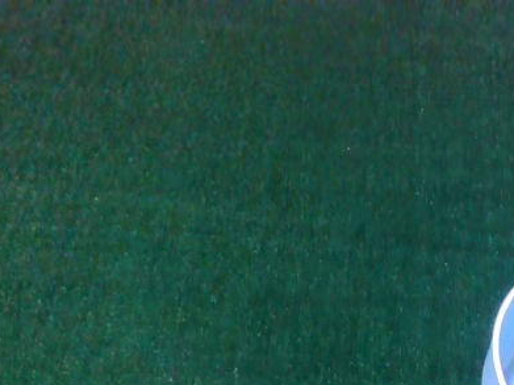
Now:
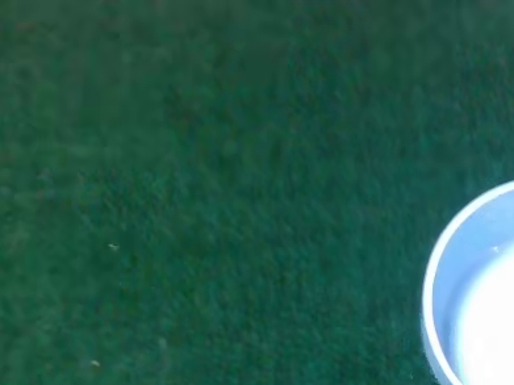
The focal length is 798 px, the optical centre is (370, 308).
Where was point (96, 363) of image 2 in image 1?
[171, 380]
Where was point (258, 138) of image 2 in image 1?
[345, 219]
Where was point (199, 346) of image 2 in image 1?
[268, 380]
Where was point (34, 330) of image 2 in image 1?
[119, 345]
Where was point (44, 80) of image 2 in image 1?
[166, 151]
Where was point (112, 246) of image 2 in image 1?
[204, 285]
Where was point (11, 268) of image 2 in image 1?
[108, 291]
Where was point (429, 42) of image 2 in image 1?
[503, 166]
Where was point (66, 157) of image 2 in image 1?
[174, 210]
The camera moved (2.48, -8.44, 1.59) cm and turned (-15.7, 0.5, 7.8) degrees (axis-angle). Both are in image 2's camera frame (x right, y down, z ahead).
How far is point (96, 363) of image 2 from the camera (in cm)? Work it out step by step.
In image 1: (171, 380)
Lens distortion: small
With the camera's turn undone = (171, 380) rotated by (15.7, -0.5, -7.8) degrees = (159, 188)
Disparity in y = 188 - 363 = -175 px
Pixels from centre = 188 - 308 = -120 px
Depth = (focal length * move down - pixels from centre * move ahead) / disparity = (798 * (-8.44) - (-120) * 1.59) / (-175) = (-6735.12 - (-190.8)) / (-175) = -6544.32 / (-175) = 37.4 cm
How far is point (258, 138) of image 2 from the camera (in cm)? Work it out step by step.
In image 1: (345, 219)
Lens distortion: small
With the camera's turn undone = (345, 219) rotated by (15.7, -0.5, -7.8) degrees = (308, -10)
Disparity in y = -10 - 138 = -148 px
Pixels from centre = -10 - 308 = -318 px
Depth = (focal length * move down - pixels from centre * move ahead) / disparity = (798 * (-8.44) - (-318) * 1.59) / (-148) = (-6735.12 - (-505.62)) / (-148) = -6229.5 / (-148) = 42.1 cm
